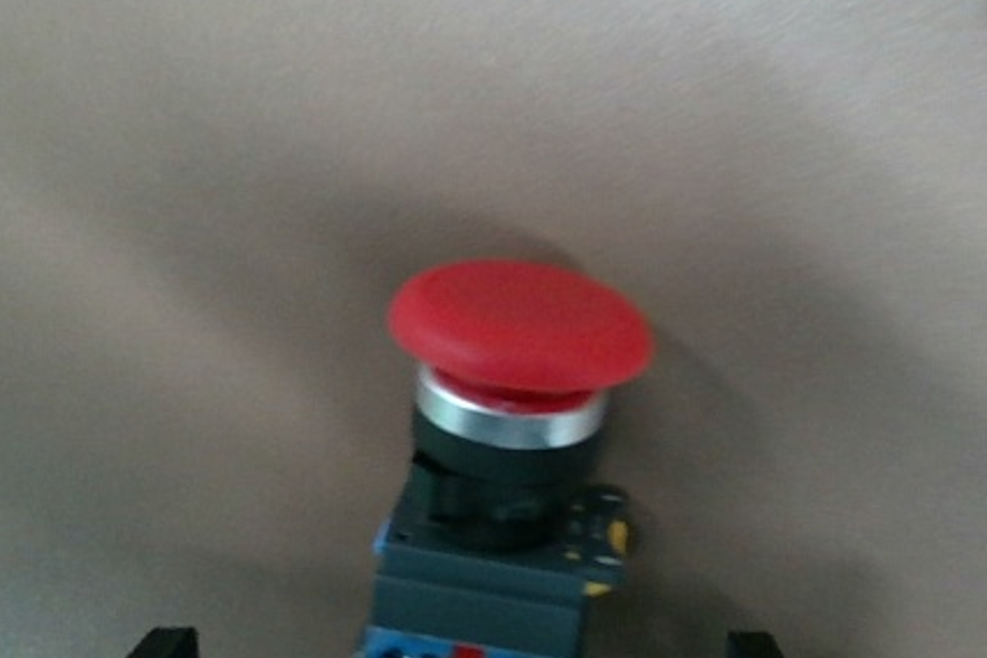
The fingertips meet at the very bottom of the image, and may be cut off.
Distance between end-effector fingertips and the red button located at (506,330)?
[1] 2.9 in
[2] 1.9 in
1
